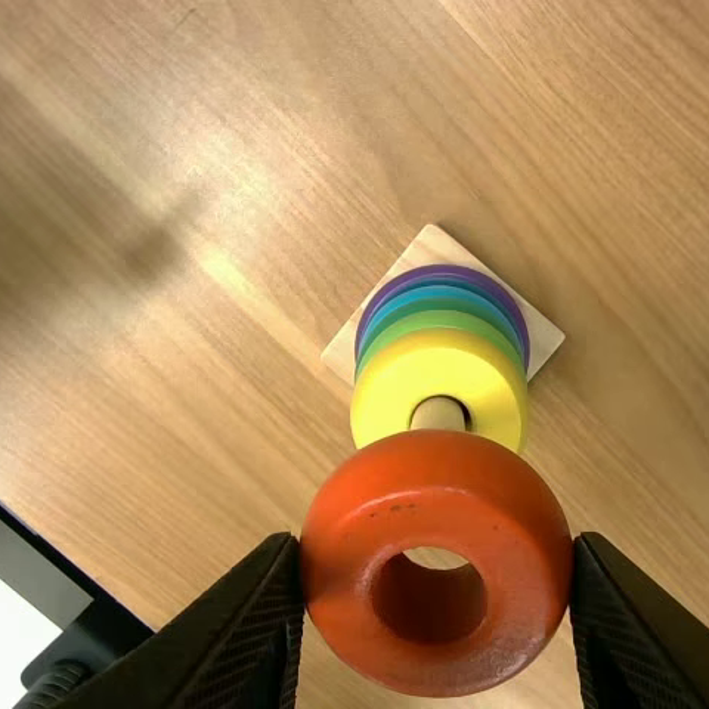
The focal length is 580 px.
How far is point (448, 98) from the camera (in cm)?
26.6
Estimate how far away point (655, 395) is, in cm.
29.4
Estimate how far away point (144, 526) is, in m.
0.309
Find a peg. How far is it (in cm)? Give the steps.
Position in the image: (440, 415)
Endpoints: (413, 413), (466, 414)
Size in pixels = √((466 - 413)² + (414 - 413)²) = 53 px
Physical size ≈ 1.4 cm
Distance = focal length · physical size / size in pixels = 580 · 1.4 / 53 = 15.3 cm
